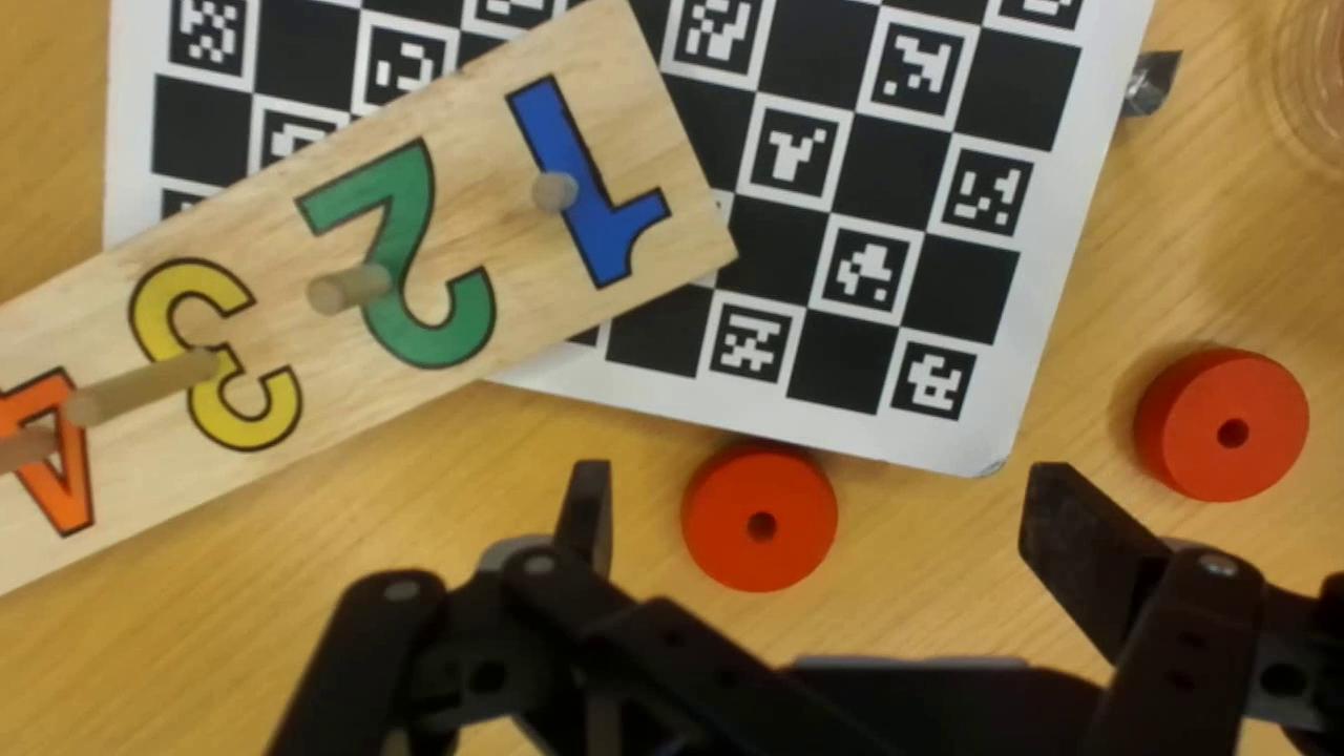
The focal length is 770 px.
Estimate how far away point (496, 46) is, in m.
0.153
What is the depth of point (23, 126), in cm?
16.3
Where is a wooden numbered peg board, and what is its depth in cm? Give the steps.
Position in the image: (403, 197)
Opposite edges: (42, 422), (680, 122)
Size in the image = sqrt((680 - 42)^2 + (422 - 122)^2) = 705 px
Physical size ≈ 14.6 cm
Depth = focal length * physical size / size in the image = 770 * 14.6 / 705 = 15.9 cm
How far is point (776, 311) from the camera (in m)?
0.163
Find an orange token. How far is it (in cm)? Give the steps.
Position in the image: (1224, 418)
Opposite edges: (1222, 350), (1222, 501)
Size in the image = 501 - 350 = 151 px
Physical size ≈ 3.6 cm
Depth = focal length * physical size / size in the image = 770 * 3.6 / 151 = 18.4 cm
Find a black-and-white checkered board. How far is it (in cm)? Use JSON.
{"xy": [879, 111], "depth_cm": 15.3}
